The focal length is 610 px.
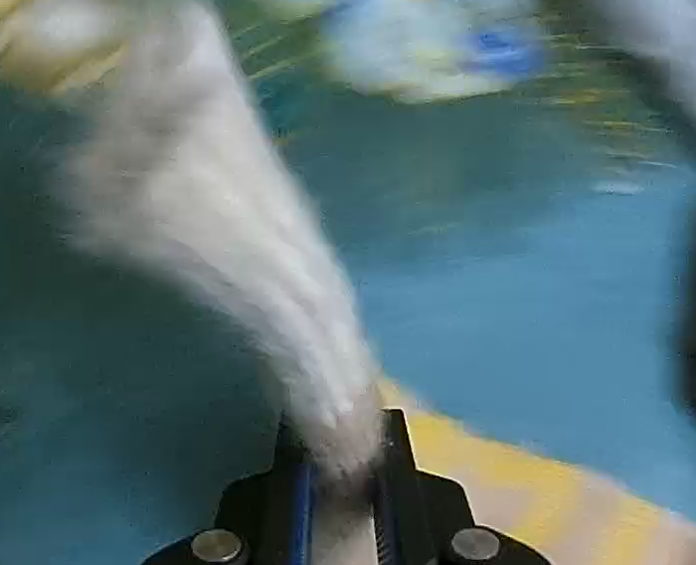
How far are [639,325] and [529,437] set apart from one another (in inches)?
4.65

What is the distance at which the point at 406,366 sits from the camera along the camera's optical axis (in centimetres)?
25.9

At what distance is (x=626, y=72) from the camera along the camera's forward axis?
0.459 metres

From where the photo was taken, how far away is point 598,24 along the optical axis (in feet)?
1.519

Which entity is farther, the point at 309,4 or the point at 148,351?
the point at 309,4

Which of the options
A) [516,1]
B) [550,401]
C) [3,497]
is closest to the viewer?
[3,497]

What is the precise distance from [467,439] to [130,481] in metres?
0.134

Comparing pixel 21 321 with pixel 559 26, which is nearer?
pixel 21 321

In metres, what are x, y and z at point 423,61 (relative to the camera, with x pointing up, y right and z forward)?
(0.134, 0.046, 0.352)

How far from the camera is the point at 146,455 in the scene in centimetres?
20.0

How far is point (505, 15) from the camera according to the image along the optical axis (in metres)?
0.415

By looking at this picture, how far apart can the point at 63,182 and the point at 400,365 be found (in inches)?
6.37

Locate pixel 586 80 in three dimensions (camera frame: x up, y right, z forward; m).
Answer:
(0.154, 0.183, 0.424)

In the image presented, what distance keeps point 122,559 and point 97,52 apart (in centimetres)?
22.6

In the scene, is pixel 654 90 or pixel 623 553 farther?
pixel 654 90

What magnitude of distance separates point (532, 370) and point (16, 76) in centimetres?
28.3

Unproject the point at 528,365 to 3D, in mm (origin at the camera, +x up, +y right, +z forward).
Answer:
(-41, 88, 287)

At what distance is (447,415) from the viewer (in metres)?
0.258

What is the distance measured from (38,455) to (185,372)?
0.063m

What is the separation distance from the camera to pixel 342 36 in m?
0.334

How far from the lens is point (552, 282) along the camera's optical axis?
0.317 m

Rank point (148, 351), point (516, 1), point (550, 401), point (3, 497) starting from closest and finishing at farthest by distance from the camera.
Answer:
point (3, 497) < point (148, 351) < point (550, 401) < point (516, 1)

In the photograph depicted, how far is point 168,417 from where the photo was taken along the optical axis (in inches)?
8.20
